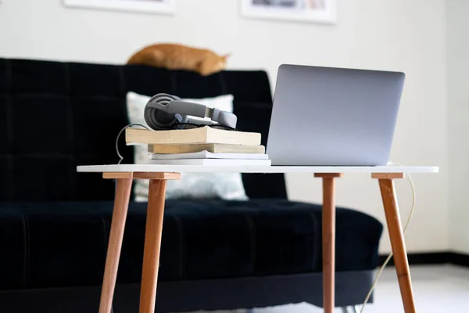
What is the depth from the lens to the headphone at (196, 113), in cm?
277.1
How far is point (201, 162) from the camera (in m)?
2.67
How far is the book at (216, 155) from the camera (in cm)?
269.1
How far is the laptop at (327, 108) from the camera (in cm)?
283.1
